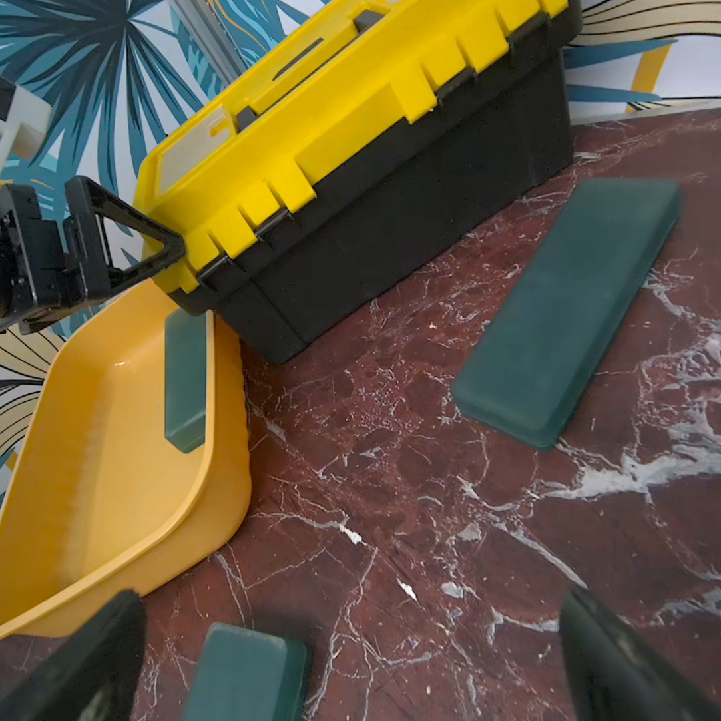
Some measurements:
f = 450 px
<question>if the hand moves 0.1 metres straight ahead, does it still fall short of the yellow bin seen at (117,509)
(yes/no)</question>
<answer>Yes.</answer>
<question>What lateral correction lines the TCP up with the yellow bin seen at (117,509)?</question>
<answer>From here, 0.231 metres left.</answer>
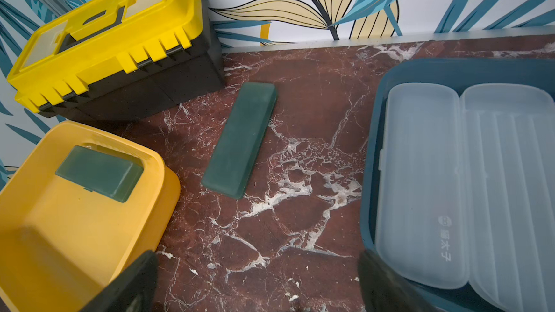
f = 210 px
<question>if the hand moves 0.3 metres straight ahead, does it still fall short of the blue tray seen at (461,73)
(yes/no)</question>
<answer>No.</answer>
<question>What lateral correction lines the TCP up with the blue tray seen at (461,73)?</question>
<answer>From here, 0.247 metres right.</answer>
